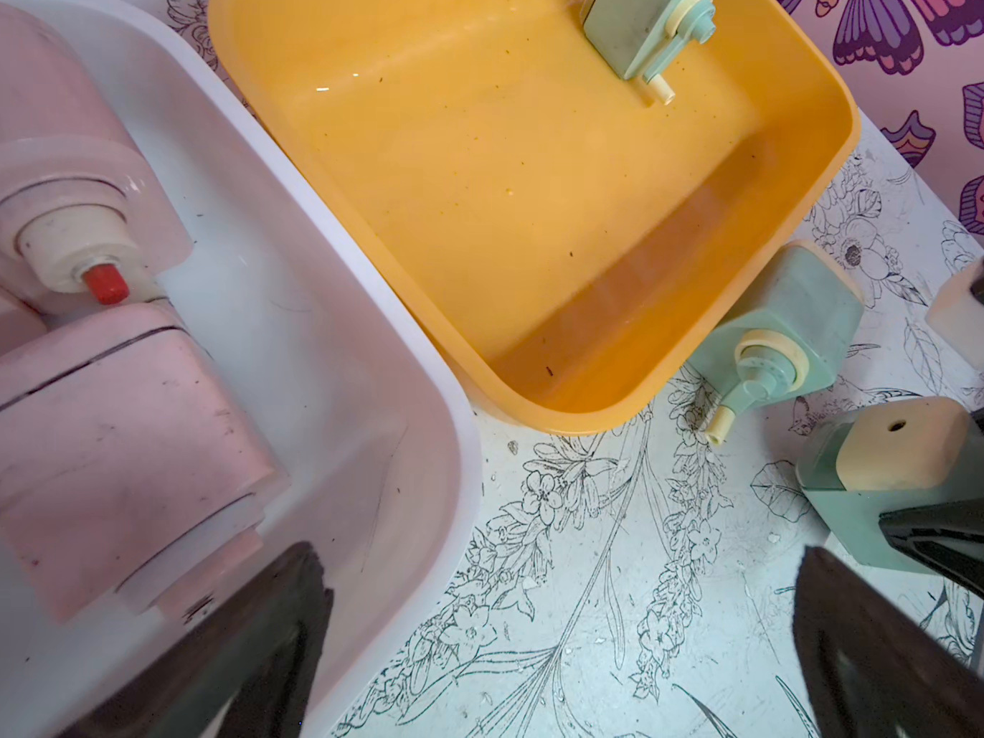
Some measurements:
Which side, right or left, should the arm veer to avoid clipping the green sharpener at (893, 456)?
A) right B) left
=> B) left
Someone sharing the camera's viewpoint is told to glance toward the white storage box at (313, 338). With 12 o'clock straight ahead, should they glance nearer 9 o'clock or 3 o'clock?
A) 3 o'clock B) 9 o'clock
=> B) 9 o'clock
